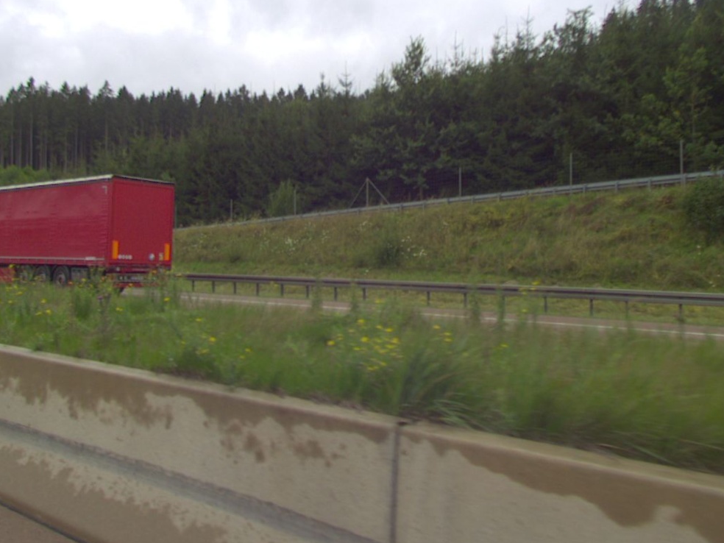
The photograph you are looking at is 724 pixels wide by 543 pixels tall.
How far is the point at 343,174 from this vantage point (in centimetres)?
4577

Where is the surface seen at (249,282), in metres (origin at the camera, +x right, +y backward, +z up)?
(-4.47, -29.00, -0.41)

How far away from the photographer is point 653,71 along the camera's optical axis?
1513 inches

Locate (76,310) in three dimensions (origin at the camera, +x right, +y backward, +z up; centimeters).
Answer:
(-282, -713, -38)

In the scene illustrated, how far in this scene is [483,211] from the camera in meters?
33.2

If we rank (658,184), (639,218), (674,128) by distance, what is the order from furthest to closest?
(674,128), (658,184), (639,218)

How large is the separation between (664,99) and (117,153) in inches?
1698

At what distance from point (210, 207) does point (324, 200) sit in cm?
2438

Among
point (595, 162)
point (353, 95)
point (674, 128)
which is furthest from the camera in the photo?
point (353, 95)

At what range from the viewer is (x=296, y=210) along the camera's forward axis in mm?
46430

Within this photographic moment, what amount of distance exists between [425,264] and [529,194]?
6862 millimetres

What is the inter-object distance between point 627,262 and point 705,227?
311 cm

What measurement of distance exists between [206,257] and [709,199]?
17.1 metres

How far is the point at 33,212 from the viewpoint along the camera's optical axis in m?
26.2

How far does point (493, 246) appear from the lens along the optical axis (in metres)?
29.8

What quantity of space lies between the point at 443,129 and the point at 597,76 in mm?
9032

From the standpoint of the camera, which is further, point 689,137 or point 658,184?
point 689,137

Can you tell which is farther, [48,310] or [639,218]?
[639,218]

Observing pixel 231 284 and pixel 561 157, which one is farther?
pixel 561 157

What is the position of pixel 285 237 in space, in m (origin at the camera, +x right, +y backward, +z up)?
(-4.00, -37.96, 1.74)

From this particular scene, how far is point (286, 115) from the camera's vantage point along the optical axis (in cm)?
5497

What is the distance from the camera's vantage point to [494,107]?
41.2 meters

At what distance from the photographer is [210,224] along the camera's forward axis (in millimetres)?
23993
